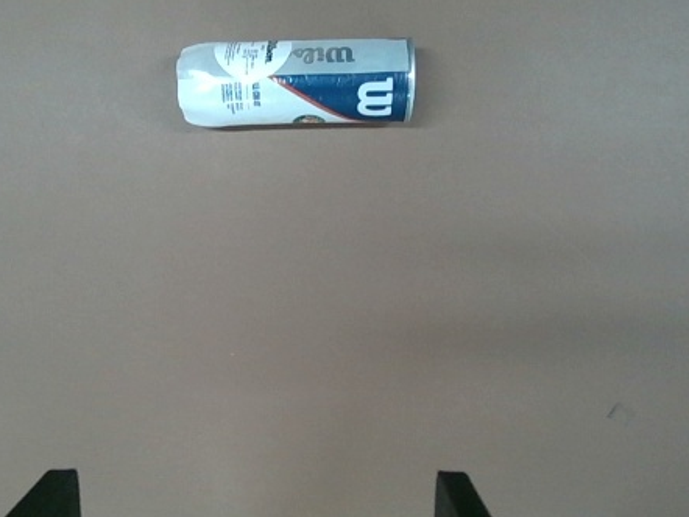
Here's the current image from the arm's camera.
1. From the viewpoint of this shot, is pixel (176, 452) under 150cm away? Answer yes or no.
yes
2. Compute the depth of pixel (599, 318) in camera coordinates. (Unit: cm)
65.0cm
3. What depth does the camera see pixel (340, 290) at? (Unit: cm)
63.6cm
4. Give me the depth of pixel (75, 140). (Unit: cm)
60.1cm
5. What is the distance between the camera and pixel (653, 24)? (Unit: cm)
60.5cm
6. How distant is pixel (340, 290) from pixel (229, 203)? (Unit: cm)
14.6cm
